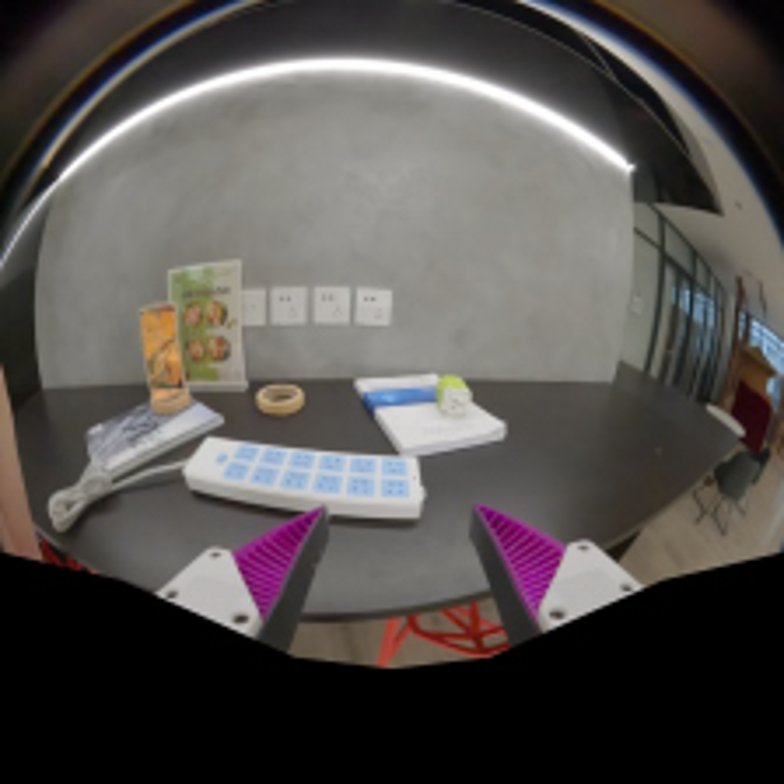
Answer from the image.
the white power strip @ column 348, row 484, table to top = 39 mm
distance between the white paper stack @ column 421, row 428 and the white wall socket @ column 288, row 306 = 437 mm
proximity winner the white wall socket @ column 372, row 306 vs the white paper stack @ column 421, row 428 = The white paper stack
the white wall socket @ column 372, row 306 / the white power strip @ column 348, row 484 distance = 489 mm
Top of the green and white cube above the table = 78 mm
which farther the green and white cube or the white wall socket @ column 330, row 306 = The white wall socket
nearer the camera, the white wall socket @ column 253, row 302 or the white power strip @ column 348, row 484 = The white power strip
